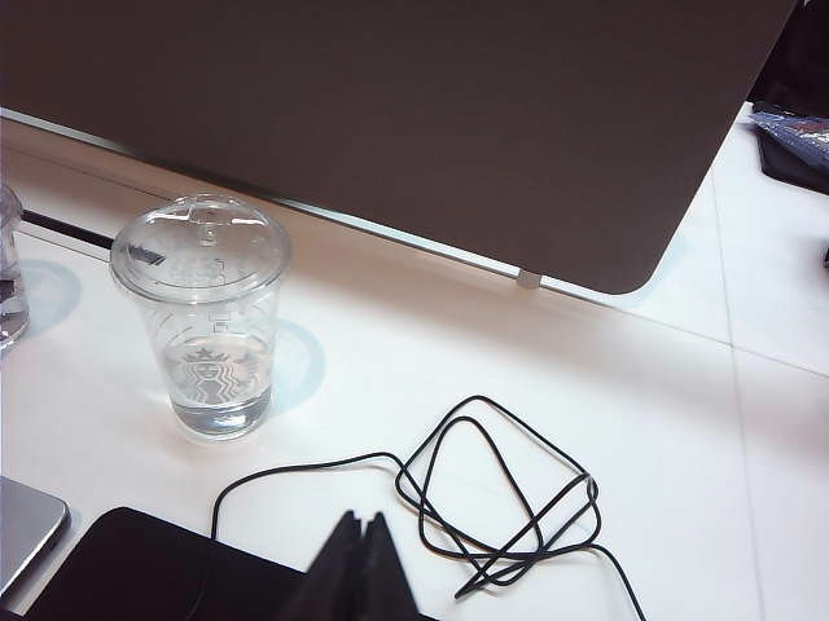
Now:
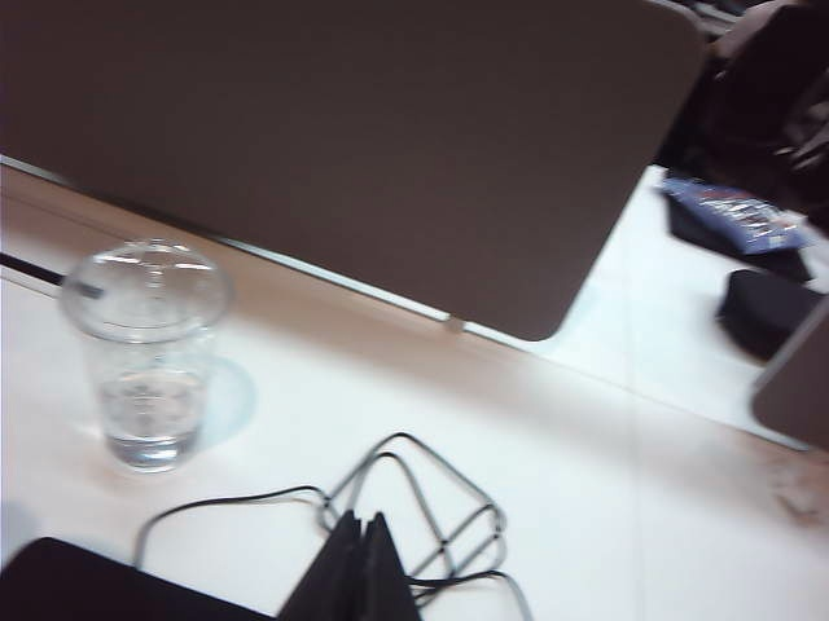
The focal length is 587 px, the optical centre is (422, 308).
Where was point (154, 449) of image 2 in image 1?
[223, 416]
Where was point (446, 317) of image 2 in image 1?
[519, 272]
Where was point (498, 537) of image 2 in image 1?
[591, 508]
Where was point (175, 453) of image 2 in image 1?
[244, 420]
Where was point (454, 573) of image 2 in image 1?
[545, 546]
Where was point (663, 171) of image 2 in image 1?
[751, 106]
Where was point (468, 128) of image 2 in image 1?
[543, 53]
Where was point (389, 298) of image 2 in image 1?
[455, 254]
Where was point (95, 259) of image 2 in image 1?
[144, 218]
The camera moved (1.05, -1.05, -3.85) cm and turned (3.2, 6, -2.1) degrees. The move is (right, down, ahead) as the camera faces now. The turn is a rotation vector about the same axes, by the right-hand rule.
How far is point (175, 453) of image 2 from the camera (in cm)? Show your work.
Same point in image 1: (244, 420)
Lens distortion: small
Without the rotation = (244, 420) rotated by (-3.2, -6, 2.1) degrees = (167, 451)
Parallax in x = 167 - 175 = -8 px, too small to triangulate
Estimated depth ≈ 42.2 cm
